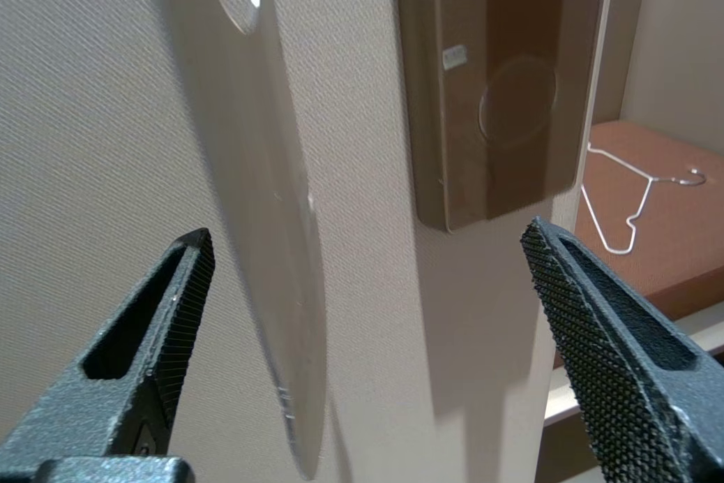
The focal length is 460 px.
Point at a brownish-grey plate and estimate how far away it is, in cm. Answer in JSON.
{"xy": [496, 112], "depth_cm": 17.4}
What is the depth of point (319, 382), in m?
0.266
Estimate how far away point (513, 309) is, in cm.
28.2
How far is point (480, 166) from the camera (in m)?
0.187
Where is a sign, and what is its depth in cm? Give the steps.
Pixel: (291, 294)
Edge pixels: (230, 241), (315, 221)
Size in the image = √((315 − 230)² + (241 − 221)²) = 87 px
True size ≈ 3.8 cm
Distance from the camera = focal length × true size ÷ size in the image = 460 × 3.8 ÷ 87 = 20.1 cm
